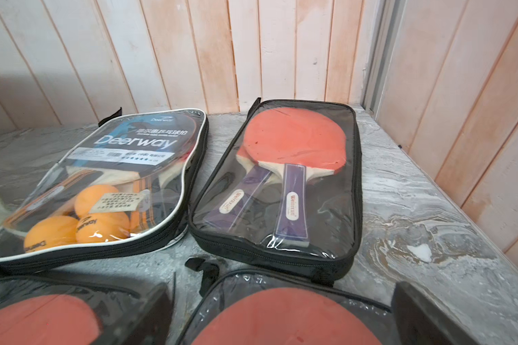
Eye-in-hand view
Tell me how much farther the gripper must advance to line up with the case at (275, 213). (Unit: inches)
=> 4.7 in.
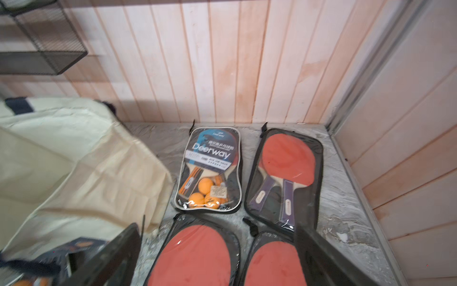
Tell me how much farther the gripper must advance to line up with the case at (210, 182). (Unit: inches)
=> 10.6 in.
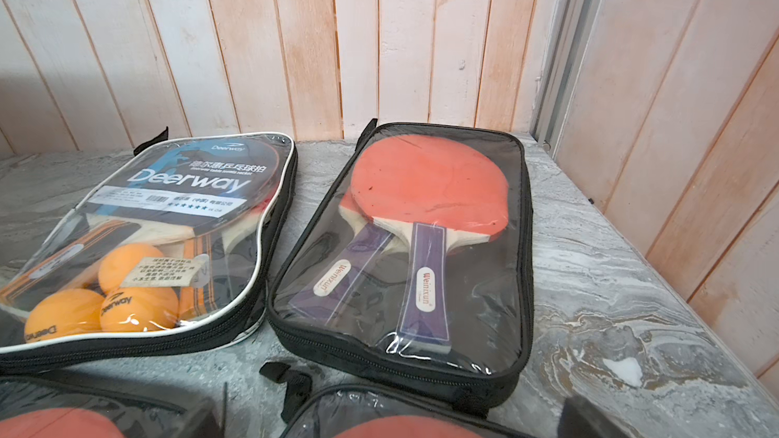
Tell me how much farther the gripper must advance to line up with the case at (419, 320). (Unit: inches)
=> 4.1 in.
